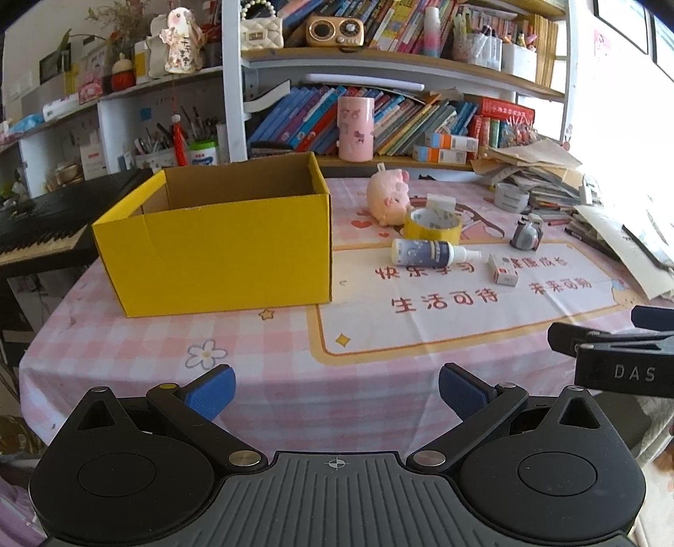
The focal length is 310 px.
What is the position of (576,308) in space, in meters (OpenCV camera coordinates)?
(0.304, 0.024, 0.319)

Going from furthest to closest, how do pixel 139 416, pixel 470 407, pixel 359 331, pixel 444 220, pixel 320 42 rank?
pixel 320 42, pixel 444 220, pixel 359 331, pixel 470 407, pixel 139 416

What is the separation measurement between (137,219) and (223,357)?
0.148 meters

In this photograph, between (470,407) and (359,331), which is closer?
(470,407)

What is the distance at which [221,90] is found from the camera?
0.774m

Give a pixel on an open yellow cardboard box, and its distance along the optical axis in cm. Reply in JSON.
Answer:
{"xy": [223, 248], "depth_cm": 26.5}

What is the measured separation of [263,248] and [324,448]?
20.4 cm

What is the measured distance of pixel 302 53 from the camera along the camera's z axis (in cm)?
55.0

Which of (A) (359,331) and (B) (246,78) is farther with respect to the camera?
(B) (246,78)

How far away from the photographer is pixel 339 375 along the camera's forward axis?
0.816ft

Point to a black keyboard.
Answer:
(38, 227)

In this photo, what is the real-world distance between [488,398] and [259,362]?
20.4 centimetres

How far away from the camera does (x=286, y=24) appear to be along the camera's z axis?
0.539 m

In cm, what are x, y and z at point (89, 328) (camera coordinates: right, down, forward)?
(-28.7, 4.4, 27.7)

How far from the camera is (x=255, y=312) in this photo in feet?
1.015

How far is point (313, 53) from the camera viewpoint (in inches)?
21.73

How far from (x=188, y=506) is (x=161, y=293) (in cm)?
28.8

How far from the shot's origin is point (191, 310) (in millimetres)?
301

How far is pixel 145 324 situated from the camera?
290 millimetres
